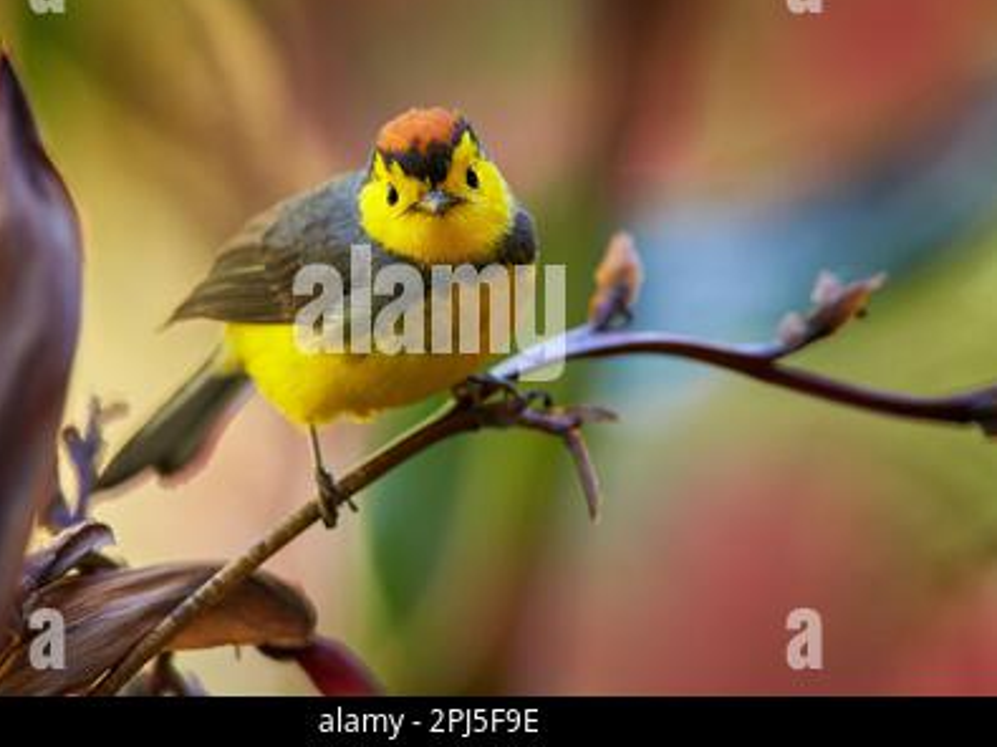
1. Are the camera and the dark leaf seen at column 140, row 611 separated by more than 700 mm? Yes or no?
No
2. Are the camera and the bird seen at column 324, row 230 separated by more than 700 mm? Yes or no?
No
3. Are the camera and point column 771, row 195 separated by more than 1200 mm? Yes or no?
No
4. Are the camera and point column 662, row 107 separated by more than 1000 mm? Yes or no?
No
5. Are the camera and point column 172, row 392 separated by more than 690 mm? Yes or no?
No
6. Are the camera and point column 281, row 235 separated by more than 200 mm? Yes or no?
Yes
